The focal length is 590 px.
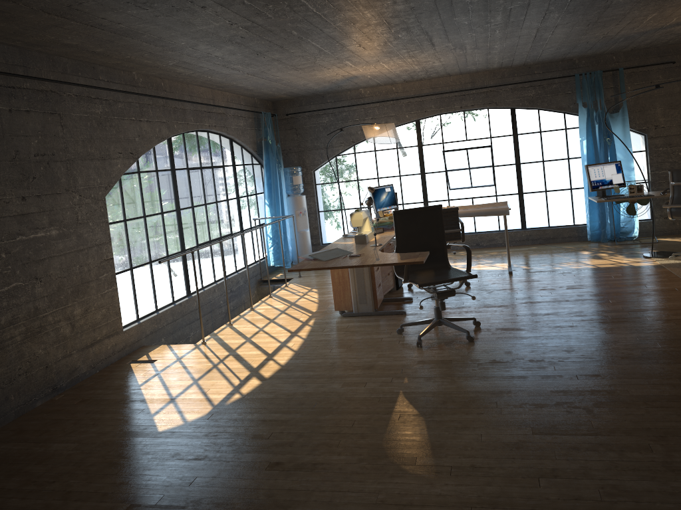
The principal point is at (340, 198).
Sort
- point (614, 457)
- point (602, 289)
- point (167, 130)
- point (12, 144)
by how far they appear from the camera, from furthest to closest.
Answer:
point (167, 130), point (602, 289), point (12, 144), point (614, 457)

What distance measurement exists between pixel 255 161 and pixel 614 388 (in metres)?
26.7

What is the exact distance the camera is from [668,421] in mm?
2896

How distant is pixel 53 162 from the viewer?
443cm

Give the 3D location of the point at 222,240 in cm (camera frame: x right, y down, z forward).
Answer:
(-114, 41, 567)

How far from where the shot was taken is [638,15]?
18.1 feet

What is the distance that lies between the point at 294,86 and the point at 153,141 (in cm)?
246

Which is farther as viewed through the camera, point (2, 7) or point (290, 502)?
point (2, 7)

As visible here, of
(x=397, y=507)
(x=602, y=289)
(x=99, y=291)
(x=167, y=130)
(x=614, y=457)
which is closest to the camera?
(x=397, y=507)

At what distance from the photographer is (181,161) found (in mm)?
31347

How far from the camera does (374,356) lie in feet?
14.2

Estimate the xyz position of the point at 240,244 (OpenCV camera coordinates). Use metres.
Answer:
(-3.75, 1.73, 21.99)

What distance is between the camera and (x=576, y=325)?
4525 mm

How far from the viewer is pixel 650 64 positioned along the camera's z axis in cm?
778

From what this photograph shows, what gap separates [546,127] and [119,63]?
17.0 meters

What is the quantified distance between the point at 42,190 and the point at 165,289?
1648cm

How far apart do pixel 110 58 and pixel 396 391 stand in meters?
3.49

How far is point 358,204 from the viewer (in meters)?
24.2

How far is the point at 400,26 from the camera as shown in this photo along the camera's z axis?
192 inches

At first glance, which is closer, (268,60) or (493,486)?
(493,486)

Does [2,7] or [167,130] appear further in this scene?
[167,130]

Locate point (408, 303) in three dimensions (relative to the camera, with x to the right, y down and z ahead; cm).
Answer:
(67, 104, 577)

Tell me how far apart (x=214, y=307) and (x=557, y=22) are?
4651mm
